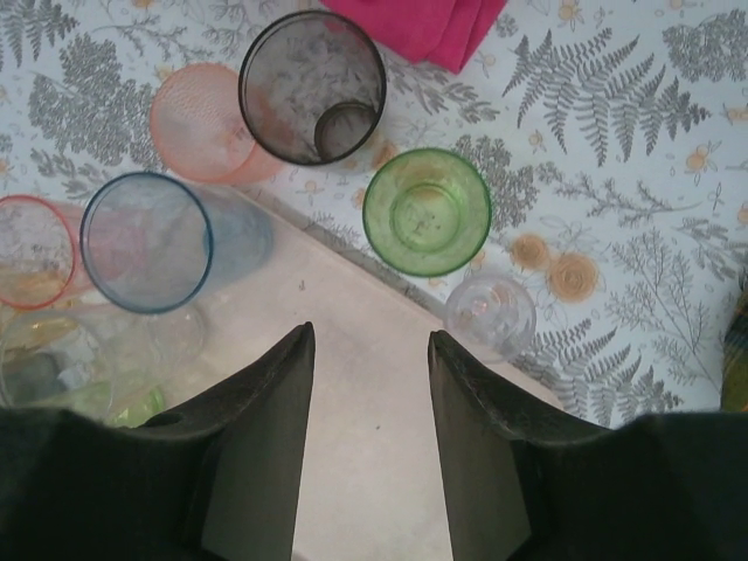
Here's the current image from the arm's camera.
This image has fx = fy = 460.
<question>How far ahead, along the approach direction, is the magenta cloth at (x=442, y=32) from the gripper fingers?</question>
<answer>About 11.2 in.</answer>
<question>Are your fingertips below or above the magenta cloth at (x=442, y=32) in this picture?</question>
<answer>In the picture, the fingertips are below the magenta cloth at (x=442, y=32).</answer>
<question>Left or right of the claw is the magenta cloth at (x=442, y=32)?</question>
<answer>The magenta cloth at (x=442, y=32)? right.</answer>
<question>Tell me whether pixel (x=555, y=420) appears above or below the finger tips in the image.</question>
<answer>Pixel (x=555, y=420) appears below the finger tips in the image.</answer>
